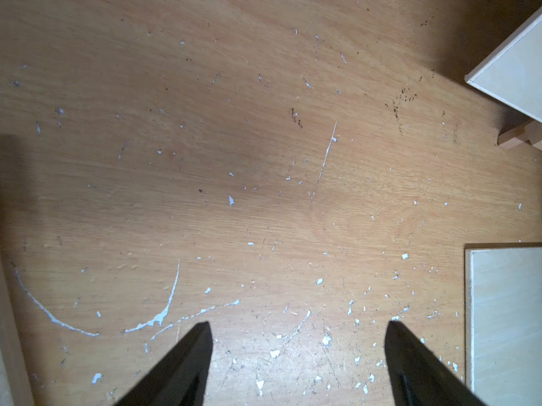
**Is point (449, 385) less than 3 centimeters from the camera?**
nope

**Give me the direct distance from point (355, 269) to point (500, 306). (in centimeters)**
approx. 22 centimeters

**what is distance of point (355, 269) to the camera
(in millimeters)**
approx. 222 millimeters

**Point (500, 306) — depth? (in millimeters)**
approx. 259 millimeters

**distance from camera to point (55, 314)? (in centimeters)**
approx. 17 centimeters

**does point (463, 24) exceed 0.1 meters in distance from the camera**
yep

